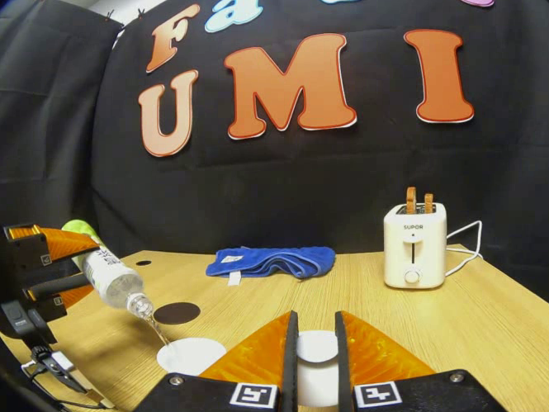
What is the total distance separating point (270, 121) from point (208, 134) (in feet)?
0.662

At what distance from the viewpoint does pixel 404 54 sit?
48.1 centimetres

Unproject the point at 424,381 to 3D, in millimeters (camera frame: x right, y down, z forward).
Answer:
(49, 72, 62)

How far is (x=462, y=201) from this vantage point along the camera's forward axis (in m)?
0.506

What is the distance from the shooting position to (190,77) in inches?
29.28

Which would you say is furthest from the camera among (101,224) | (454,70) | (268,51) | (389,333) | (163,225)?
(101,224)

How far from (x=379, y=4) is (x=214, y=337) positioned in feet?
3.050

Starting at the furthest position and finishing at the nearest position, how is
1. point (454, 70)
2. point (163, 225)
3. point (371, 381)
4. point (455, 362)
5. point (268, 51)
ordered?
point (163, 225) > point (268, 51) > point (454, 70) > point (455, 362) > point (371, 381)

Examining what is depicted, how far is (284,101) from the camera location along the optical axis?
2.081ft

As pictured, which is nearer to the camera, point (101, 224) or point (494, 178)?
point (494, 178)

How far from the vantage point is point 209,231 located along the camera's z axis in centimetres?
80.2

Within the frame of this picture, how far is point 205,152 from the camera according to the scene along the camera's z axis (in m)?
0.755

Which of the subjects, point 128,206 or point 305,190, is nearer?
point 305,190

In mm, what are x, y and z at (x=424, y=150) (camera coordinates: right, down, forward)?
(341, -144, 520)

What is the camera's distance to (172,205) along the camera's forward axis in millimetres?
835

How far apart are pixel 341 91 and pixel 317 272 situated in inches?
19.25

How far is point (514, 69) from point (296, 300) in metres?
0.783

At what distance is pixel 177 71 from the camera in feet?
2.544

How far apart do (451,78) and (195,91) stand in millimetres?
731

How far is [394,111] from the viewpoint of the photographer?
52.9 cm

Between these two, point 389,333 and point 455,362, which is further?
point 389,333

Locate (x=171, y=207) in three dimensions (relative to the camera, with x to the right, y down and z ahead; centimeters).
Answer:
(-34.8, 0.8, 83.9)

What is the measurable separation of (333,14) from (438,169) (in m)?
0.563
